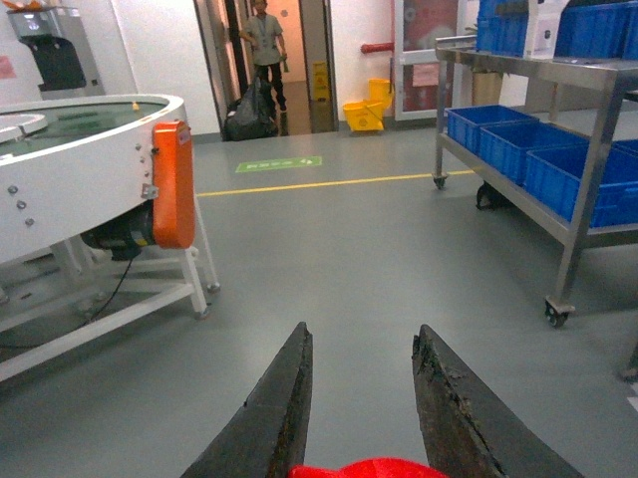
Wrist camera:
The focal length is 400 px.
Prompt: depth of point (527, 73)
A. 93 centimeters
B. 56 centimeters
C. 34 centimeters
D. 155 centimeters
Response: D

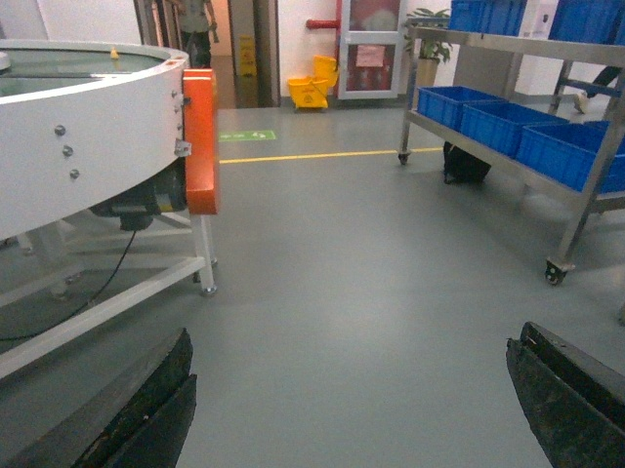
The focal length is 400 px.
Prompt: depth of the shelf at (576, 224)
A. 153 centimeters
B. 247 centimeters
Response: A

